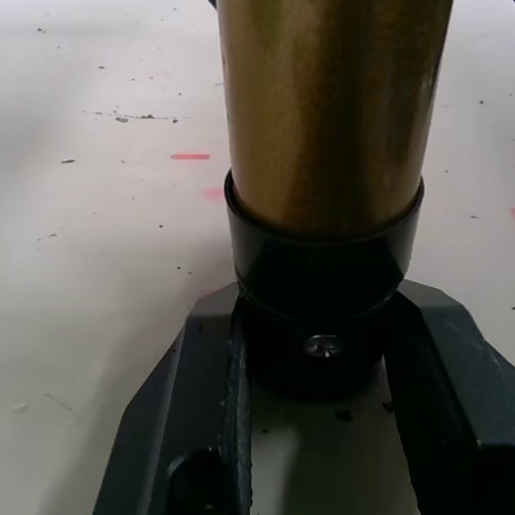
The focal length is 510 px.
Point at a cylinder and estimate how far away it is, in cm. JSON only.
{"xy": [334, 23], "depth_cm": 5.3}
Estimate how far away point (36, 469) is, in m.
0.087
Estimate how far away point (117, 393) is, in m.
0.096
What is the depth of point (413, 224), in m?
0.073
